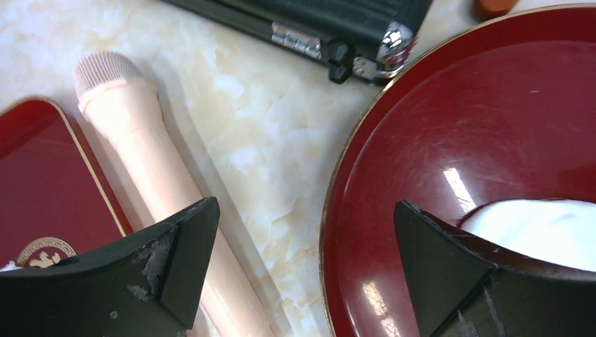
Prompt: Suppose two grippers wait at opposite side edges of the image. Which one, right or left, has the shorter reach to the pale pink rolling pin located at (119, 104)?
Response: left

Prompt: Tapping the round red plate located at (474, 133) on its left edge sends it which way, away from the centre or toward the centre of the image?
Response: away from the centre

